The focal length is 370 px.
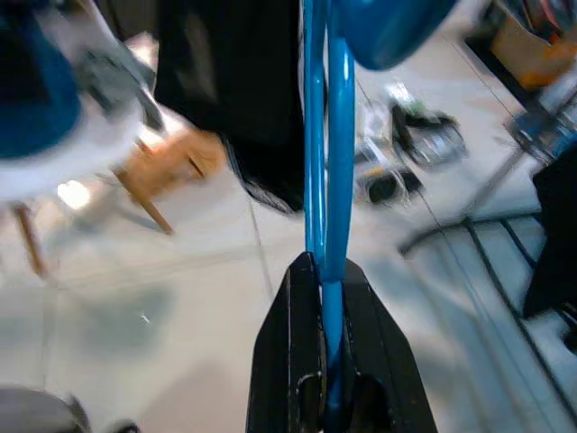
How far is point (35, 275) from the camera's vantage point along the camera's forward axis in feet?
3.149

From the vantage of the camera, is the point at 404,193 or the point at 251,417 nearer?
the point at 251,417

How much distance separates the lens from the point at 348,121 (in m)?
0.067

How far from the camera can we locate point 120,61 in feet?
2.693

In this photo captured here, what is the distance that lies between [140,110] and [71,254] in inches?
18.48

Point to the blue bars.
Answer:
(326, 135)

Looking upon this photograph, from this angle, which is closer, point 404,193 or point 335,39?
point 335,39

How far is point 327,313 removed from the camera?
0.075 metres

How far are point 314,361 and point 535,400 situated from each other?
107.2 centimetres

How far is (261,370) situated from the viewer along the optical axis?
6.7 cm

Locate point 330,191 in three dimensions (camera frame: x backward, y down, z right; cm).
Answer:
(-6.8, -0.4, 0.8)

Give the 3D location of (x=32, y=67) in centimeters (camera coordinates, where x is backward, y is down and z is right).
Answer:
(-60.8, -24.5, -43.1)

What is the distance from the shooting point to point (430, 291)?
98.5 cm

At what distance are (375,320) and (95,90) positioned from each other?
2.961 ft

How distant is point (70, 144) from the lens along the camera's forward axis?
2.607 ft

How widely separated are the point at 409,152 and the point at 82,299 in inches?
42.05

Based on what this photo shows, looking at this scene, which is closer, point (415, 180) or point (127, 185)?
point (127, 185)

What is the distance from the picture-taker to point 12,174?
30.67 inches
